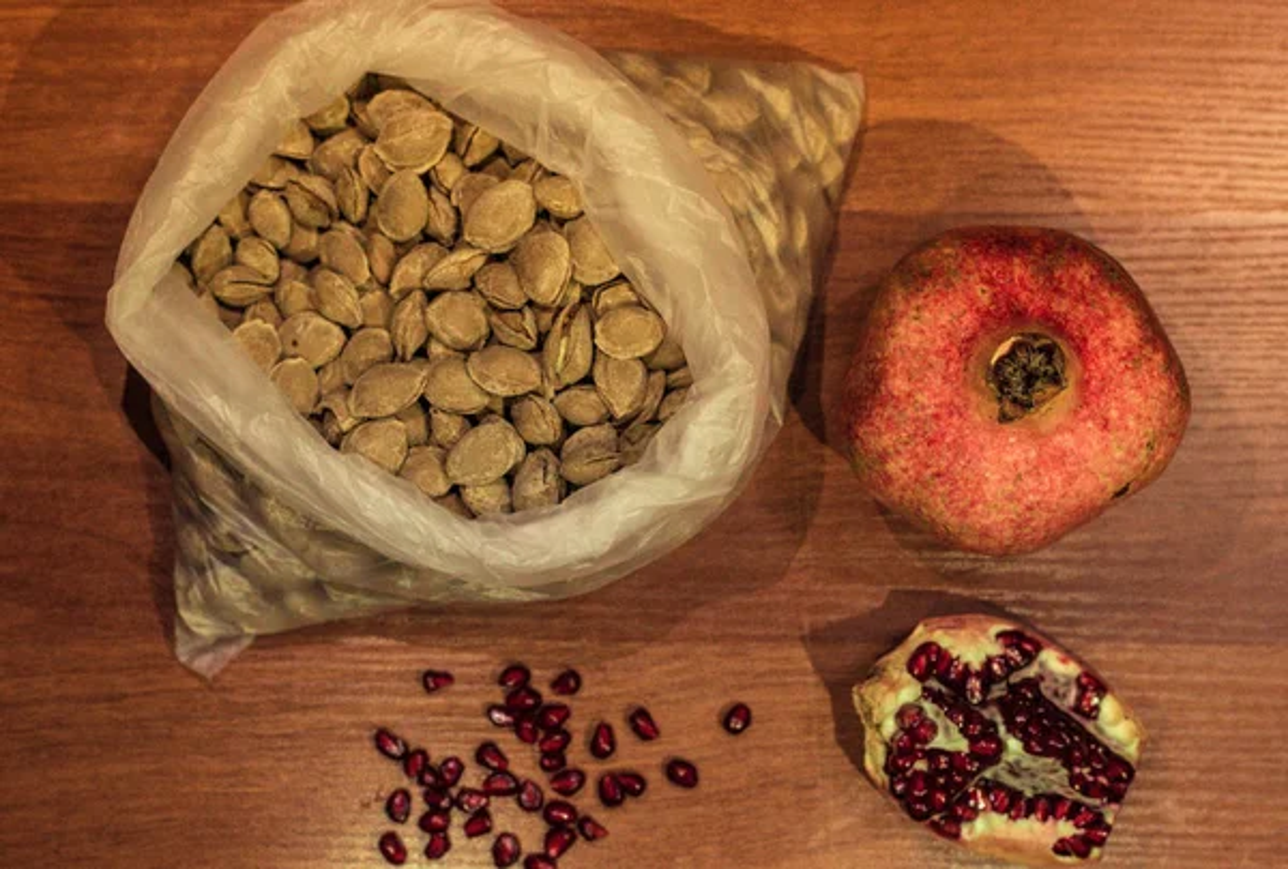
Under 0.9 metres from the camera, the whole pomegranate at column 1010, row 387?
yes
depth of point column 1136, row 601
I need it in m.
0.608 metres
how far apart point column 400, row 346 and the whole pomegranate at column 1010, row 387
I need it in m.
0.165 metres
Camera-to-point column 400, row 346 range? I need it in m.
0.567 metres
How far off is point column 415, row 3 from whoever took this picture? I need it in m.
0.556 metres
